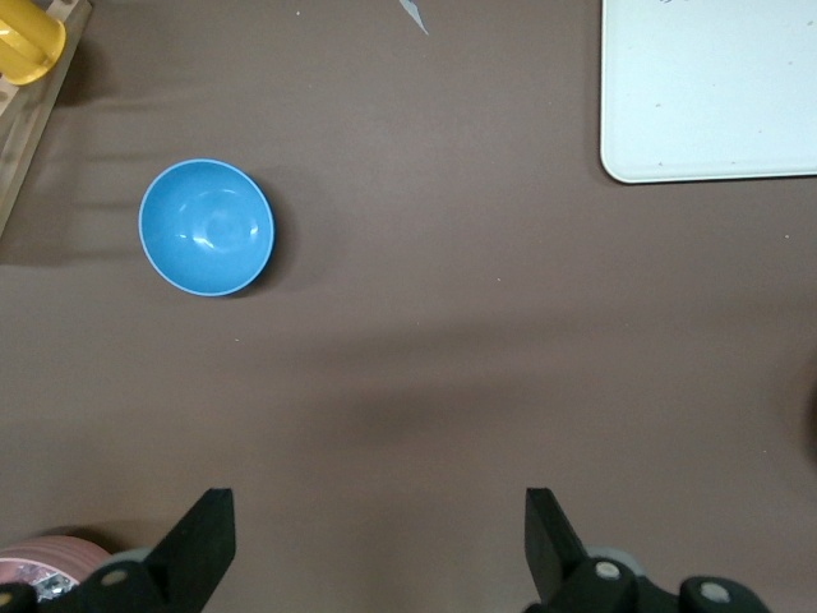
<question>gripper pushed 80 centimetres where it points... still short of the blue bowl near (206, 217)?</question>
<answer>No.</answer>
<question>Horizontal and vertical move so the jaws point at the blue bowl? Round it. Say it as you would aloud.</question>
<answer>Left: twenty-one centimetres and up: thirteen centimetres.</answer>
